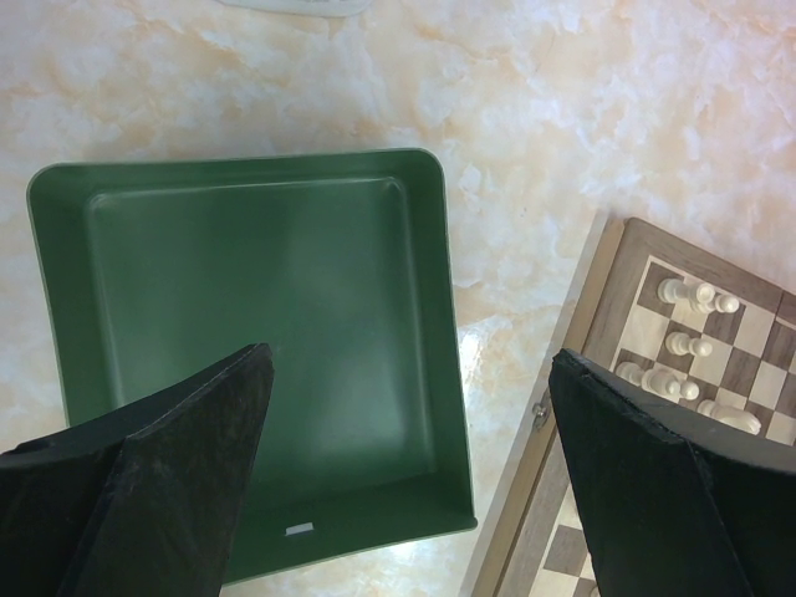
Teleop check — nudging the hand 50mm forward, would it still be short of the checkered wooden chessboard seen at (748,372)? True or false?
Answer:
True.
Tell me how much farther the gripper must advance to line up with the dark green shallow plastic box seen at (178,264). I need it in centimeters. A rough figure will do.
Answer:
Roughly 10cm.
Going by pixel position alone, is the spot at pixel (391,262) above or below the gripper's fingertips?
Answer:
Above.
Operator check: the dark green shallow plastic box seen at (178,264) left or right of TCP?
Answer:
Left.
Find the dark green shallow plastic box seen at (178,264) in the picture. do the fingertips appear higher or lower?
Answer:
Lower.
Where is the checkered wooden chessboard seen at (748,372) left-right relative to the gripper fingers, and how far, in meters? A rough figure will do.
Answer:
Right 0.25m.
